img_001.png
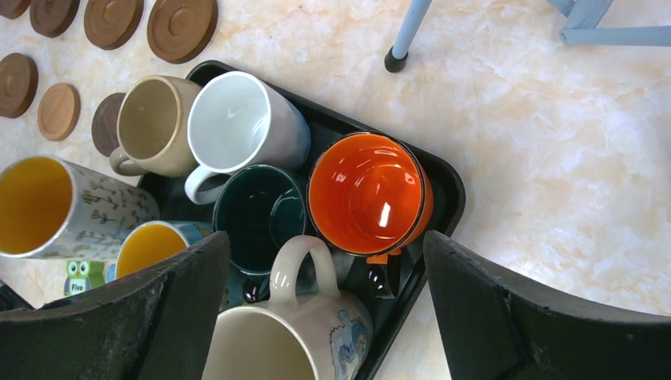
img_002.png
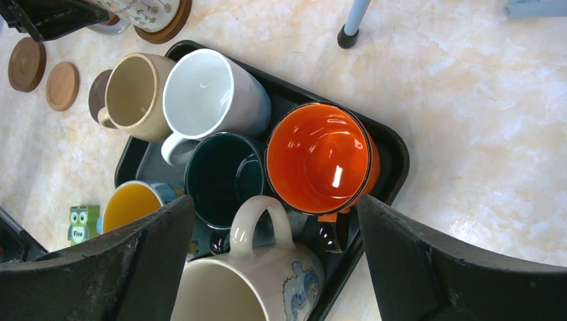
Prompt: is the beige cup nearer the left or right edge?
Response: left

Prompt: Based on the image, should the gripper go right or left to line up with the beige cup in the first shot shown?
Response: left

